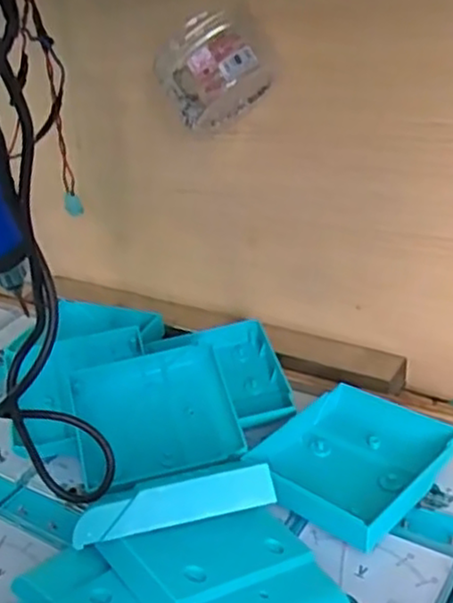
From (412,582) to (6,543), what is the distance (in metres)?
0.264

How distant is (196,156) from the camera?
0.643 meters

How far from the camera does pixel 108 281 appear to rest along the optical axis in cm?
74.7

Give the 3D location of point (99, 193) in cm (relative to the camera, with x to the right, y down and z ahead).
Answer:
(-13.0, -10.8, 72.4)

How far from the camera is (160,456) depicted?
50.0cm

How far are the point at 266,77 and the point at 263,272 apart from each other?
163 millimetres

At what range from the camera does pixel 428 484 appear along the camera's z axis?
1.513 ft

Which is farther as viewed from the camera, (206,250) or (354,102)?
(206,250)

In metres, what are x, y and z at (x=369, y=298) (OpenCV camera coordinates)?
(0.118, -0.001, 0.603)

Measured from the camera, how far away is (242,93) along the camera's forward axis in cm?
57.3

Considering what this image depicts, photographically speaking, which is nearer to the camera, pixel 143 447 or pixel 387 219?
pixel 143 447

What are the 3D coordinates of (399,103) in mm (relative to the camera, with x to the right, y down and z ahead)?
(122, -140, 539)

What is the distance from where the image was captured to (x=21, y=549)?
1.484 ft

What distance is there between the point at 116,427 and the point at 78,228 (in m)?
0.292

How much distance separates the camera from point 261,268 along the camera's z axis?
648mm

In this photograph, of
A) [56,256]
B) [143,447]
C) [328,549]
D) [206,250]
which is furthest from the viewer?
[56,256]

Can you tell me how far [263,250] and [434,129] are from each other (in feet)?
0.574

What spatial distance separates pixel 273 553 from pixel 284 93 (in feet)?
1.171

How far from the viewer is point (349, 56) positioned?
54.2 centimetres

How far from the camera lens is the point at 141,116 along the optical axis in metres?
0.662

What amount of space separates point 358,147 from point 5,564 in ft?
1.314

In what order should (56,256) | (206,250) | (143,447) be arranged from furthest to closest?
1. (56,256)
2. (206,250)
3. (143,447)

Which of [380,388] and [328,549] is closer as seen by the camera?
[328,549]
